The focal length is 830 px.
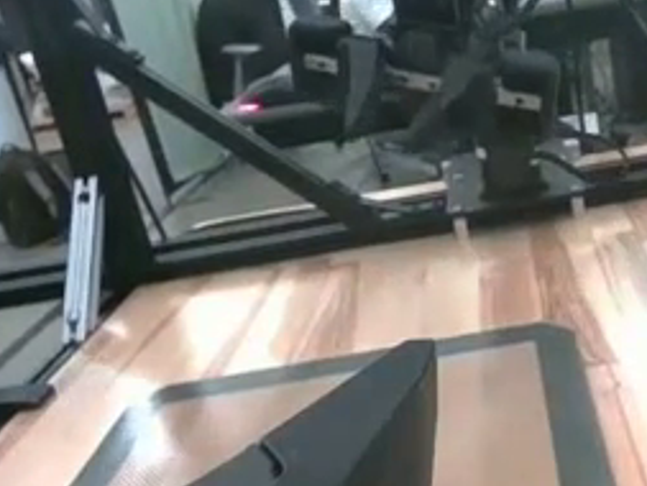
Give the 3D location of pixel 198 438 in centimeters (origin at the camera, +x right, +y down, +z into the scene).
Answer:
(-7.0, 11.4, 51.7)

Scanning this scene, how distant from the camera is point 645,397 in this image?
1.396 ft

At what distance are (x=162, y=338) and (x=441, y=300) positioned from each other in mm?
220

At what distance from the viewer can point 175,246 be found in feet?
2.80

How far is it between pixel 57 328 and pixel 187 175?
354.6 cm

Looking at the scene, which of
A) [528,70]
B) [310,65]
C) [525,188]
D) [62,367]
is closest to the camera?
[528,70]

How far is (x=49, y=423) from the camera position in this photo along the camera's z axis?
59.1 cm

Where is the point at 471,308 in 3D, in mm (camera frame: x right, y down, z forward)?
(107, 47, 591)

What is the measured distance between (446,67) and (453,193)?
0.23 meters

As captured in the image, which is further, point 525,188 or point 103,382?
point 525,188

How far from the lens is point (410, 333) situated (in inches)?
22.69

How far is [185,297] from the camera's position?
764 millimetres

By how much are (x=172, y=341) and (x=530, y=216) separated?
1.042 ft

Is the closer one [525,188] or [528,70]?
[528,70]

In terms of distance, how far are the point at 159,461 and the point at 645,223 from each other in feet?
1.35

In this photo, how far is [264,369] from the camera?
0.58 meters

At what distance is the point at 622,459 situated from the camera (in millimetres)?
383

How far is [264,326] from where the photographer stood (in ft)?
2.17

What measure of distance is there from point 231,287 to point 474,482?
400 millimetres

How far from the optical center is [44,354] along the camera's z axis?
71.1 cm

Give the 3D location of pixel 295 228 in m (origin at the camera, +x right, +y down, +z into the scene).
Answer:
(-0.023, -0.014, 0.828)

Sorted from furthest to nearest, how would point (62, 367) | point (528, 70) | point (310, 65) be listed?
point (62, 367) → point (310, 65) → point (528, 70)

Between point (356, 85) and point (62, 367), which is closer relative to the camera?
point (356, 85)
